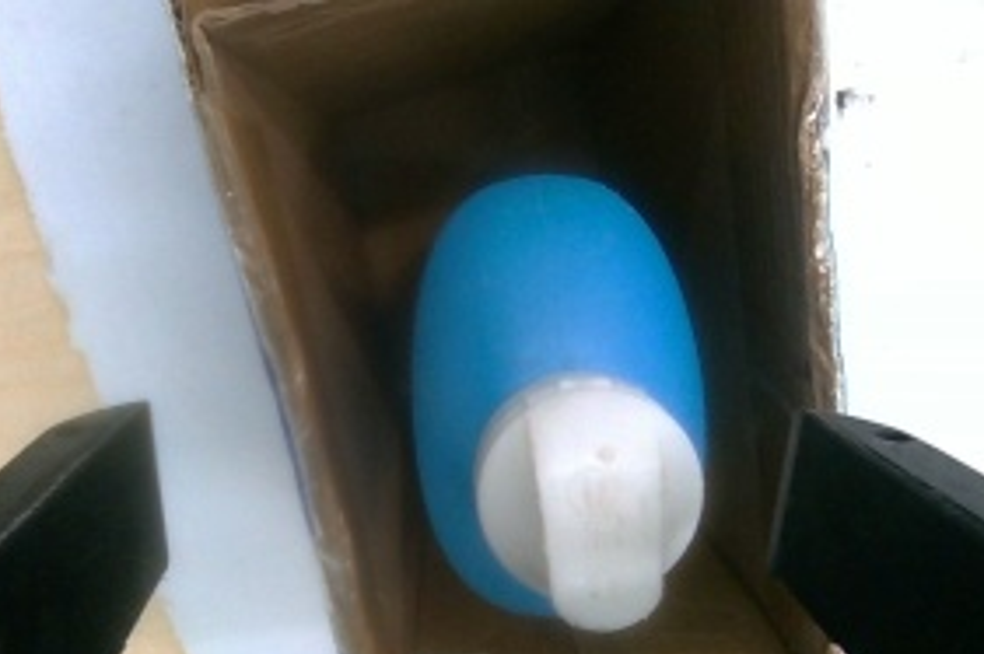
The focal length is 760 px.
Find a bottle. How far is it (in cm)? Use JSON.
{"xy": [558, 410], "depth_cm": 10.8}
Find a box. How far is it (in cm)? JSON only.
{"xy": [460, 120], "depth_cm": 27.4}
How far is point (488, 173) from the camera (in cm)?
27.8
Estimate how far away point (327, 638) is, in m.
0.339
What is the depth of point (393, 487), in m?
0.220
